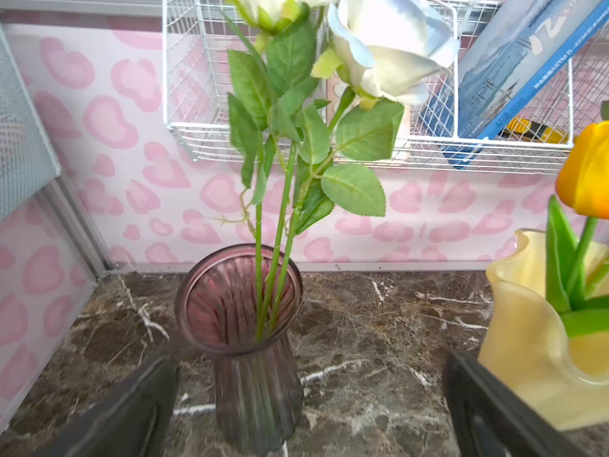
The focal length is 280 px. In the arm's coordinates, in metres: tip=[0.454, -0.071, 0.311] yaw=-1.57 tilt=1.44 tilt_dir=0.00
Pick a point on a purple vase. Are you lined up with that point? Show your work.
Purple vase: at (240, 347)
Where the gripper would land if lowered vertically: below the picture
Error right in the picture ≈ -0.047 m
Error up in the picture ≈ 0.057 m
Picture right, in the arm's axes = (cos(yaw), sin(yaw)) = (cos(-1.57), sin(-1.57)) = (0.001, -1.000)
Picture up, in the arm's axes = (-sin(yaw), cos(yaw)) = (1.000, 0.001)
Move = error right × picture right + error up × picture up = -0.047 × (0.001, -1.000) + 0.057 × (1.000, 0.001) = (0.057, 0.047) m
Goal = tip + move = (0.454, -0.071) + (0.057, 0.047) = (0.511, -0.024) m
Length of the move = √(0.057² + 0.047²) = 0.074 m
Lined up (within 0.02 m)? 0.074 ≥ 0.02, so no
